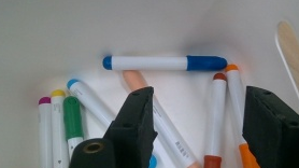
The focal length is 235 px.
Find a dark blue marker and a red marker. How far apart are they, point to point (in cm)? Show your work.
Dark blue marker: pixel (163, 62), depth ≈ 26.0 cm
Red marker: pixel (213, 137), depth ≈ 23.8 cm
Difference across the image ≈ 9.5 cm
Depth difference = 26.0 − 23.8 = 2.2 cm
Total distance = √(difference across the image² + depth difference²) = √(9.5² + 2.2²) = 9.8 cm
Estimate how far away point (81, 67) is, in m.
0.251
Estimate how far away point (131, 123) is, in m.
0.075
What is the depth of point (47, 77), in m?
0.248
